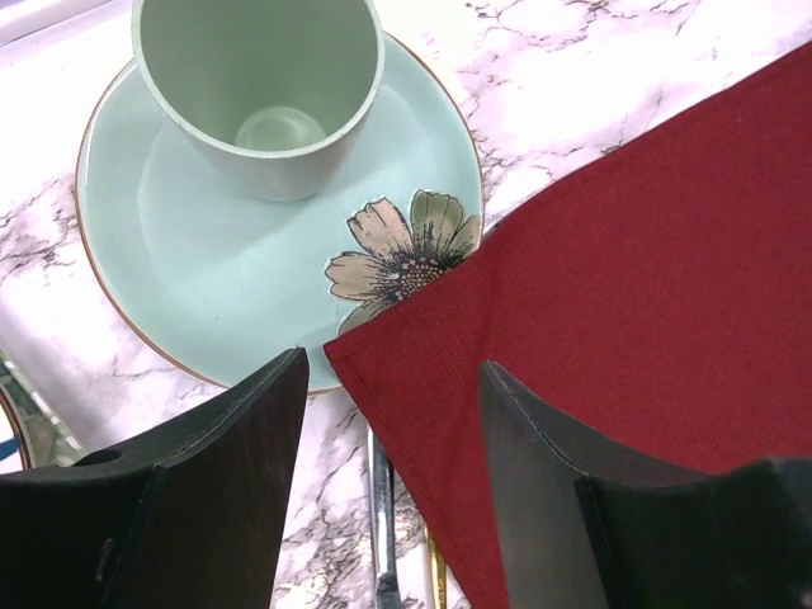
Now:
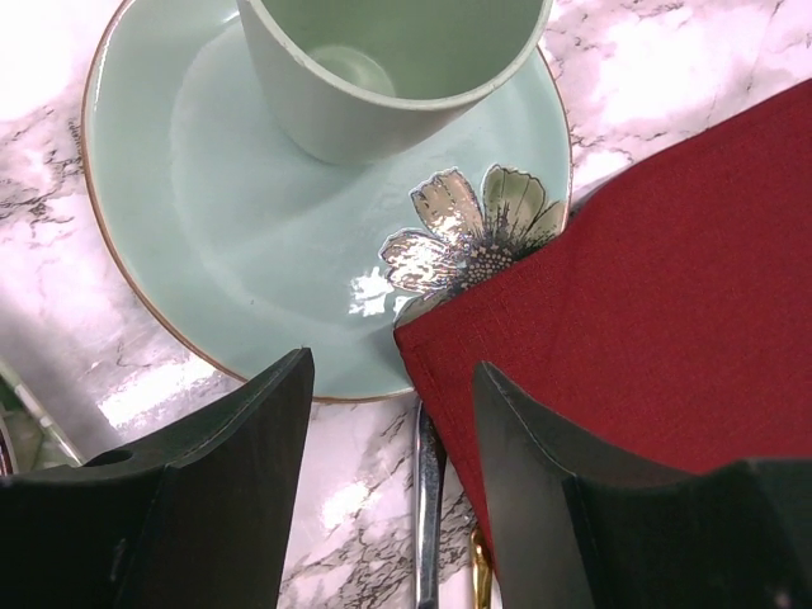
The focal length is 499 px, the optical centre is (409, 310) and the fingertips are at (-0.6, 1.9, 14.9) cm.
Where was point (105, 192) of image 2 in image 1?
[94, 239]
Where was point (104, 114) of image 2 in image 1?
[92, 179]
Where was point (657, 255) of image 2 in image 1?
[578, 264]
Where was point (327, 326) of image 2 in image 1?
[282, 336]
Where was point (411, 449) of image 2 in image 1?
[364, 439]
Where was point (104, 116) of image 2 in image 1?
[92, 180]
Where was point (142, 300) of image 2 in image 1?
[128, 323]
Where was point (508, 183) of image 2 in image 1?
[431, 204]
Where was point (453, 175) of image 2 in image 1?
[382, 202]
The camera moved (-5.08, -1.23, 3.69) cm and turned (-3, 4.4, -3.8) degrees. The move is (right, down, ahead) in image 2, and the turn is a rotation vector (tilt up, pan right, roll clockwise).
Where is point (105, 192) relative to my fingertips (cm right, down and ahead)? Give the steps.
Same point in image 1: (94, 239)
Lens distortion: small
With the camera's turn undone = (94, 239) rotated by (3, -4.4, 3.8) degrees = (41, 184)
Shift in x = 41 - 105 = -64 px
Pixels from centre = 41 - 409 = -368 px
Depth = (focal length * move right - pixels from centre * move ahead) / shift = (499 * (-5.08) - (-368) * 3.69) / (-64) = (-2534.92 - (-1357.92)) / (-64) = -1177 / (-64) = 18.4 cm
Right of the camera: about -11.4 cm
Down from the camera: about -4.4 cm
From the fingertips = (right, down, depth) - fingertips = (-11.4, -4.4, 18.4) - (-0.6, 1.9, 14.9) = (-10.8, -6.3, 3.5) cm
Would closing now pinch that exact spot? no
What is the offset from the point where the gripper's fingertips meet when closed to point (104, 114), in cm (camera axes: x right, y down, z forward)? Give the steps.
Same point in image 1: (92, 179)
Lens distortion: small
With the camera's turn undone = (92, 179) rotated by (3, -4.4, 3.8) degrees = (40, 119)
Shift in x = 40 - 104 = -64 px
Pixels from centre = 40 - 409 = -369 px
Depth = (focal length * move right - pixels from centre * move ahead) / shift = (499 * (-5.08) - (-369) * 3.69) / (-64) = (-2534.92 - (-1361.61)) / (-64) = -1173.31 / (-64) = 18.3 cm
Right of the camera: about -11.4 cm
Down from the camera: about -7.3 cm
From the fingertips = (right, down, depth) - fingertips = (-11.4, -7.3, 18.3) - (-0.6, 1.9, 14.9) = (-10.8, -9.2, 3.4) cm
Would closing now pinch that exact spot? no
